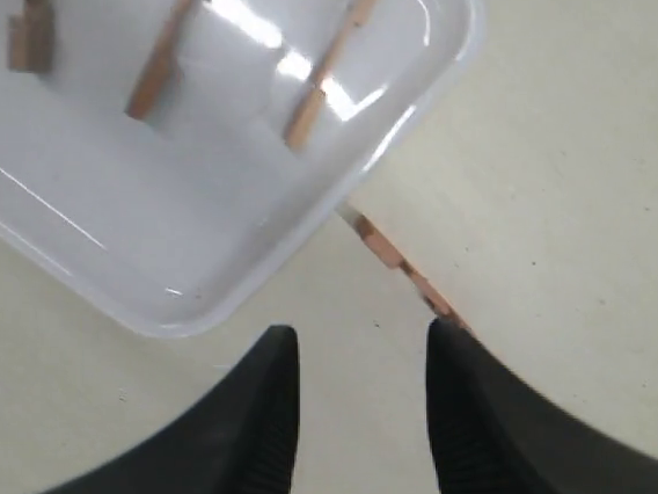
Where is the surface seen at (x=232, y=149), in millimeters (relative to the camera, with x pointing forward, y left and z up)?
(230, 39, 39)

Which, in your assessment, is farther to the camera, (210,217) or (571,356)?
(571,356)

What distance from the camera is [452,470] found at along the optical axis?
0.324 ft

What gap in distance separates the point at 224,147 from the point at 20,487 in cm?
17.9

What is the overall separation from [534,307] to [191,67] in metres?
0.19

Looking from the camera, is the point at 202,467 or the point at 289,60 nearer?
the point at 202,467

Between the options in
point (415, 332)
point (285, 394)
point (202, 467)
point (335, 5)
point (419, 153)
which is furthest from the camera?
point (415, 332)

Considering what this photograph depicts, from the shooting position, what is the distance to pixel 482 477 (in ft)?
0.26

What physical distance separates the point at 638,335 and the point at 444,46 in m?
0.17

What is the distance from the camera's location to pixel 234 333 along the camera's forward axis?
0.839 feet

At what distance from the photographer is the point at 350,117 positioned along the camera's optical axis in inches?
9.17

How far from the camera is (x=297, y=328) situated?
25.9 centimetres

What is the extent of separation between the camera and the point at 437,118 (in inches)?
9.42

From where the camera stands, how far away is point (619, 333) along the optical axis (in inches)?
11.18

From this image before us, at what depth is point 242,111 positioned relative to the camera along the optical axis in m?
0.23

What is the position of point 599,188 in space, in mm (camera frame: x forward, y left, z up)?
(259, -124, 27)

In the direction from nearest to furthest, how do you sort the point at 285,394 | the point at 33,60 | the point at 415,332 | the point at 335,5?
the point at 285,394
the point at 33,60
the point at 335,5
the point at 415,332

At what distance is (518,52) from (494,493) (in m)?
0.21

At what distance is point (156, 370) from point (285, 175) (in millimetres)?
104

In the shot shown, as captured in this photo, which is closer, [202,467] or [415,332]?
[202,467]

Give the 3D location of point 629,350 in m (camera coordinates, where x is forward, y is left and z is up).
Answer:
(0.288, -0.151, -0.052)

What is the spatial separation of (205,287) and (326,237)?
5.6 cm

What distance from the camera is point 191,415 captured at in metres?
0.08
